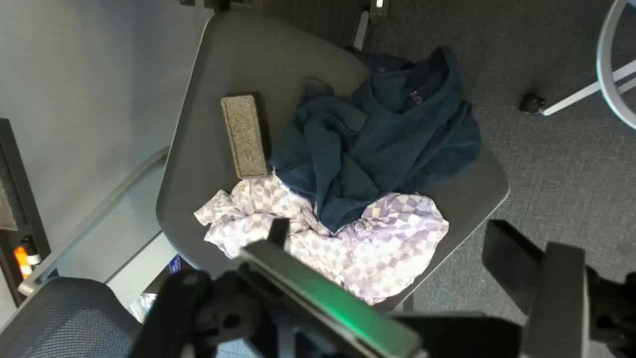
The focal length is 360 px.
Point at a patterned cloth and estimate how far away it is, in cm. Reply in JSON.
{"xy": [371, 256], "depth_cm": 55.4}
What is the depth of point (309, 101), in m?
0.490
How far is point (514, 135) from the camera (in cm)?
122.1
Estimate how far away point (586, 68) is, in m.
1.101
